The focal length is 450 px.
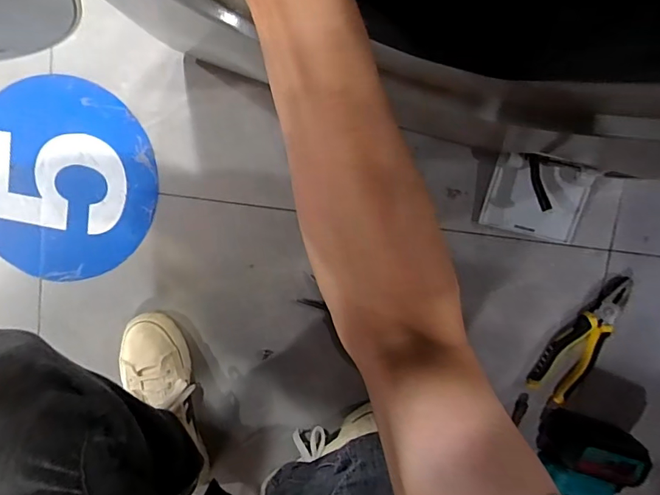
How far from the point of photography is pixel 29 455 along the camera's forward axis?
0.290 m

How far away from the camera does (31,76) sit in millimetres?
664

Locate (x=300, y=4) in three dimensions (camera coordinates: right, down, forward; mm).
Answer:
(-13, -111, 207)

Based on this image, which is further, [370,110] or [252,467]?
[252,467]

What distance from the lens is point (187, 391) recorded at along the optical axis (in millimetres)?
663

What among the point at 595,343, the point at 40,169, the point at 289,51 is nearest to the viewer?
the point at 289,51

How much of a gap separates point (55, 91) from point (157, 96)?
155 mm

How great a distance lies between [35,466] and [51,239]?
482 millimetres

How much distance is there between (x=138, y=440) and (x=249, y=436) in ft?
0.858

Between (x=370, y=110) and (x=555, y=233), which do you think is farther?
(x=555, y=233)

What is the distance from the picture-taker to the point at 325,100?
0.230 metres

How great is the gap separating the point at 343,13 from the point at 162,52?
529 mm

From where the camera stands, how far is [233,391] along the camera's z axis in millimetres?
684

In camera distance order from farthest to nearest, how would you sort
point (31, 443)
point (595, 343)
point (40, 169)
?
point (40, 169) → point (595, 343) → point (31, 443)

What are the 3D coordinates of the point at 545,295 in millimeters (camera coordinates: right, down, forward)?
(296, 66, 629)

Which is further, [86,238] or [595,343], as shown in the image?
[86,238]

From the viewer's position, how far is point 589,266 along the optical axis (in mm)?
633

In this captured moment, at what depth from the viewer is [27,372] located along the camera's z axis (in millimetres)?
305

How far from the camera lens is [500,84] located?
388 mm

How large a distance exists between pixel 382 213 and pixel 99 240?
0.575 m

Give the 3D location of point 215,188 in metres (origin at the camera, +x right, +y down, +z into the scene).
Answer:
(-0.168, -0.086, 0.663)

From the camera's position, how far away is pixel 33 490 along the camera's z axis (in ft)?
0.973

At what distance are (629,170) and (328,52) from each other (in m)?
0.432
